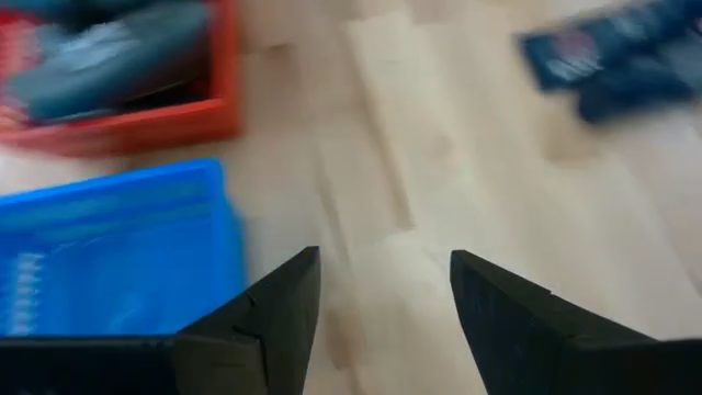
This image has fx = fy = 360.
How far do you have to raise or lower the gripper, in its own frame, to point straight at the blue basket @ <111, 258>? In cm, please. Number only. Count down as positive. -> 4.7
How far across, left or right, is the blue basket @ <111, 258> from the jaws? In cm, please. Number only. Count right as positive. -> -15.3
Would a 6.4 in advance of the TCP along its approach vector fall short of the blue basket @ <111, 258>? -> Nope
